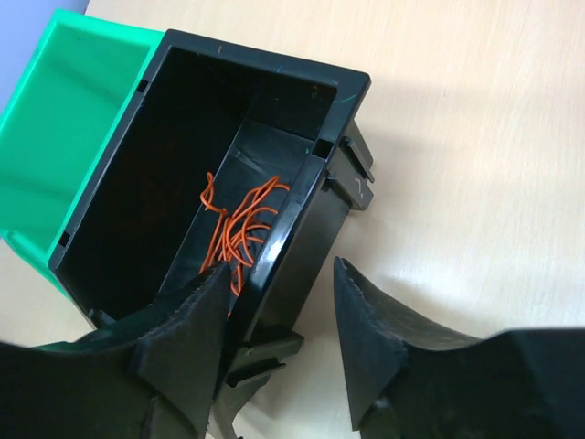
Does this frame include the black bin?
yes
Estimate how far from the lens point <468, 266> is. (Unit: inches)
7.0
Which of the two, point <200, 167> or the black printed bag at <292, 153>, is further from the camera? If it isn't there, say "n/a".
n/a
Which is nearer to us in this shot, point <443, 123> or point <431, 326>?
point <431, 326>
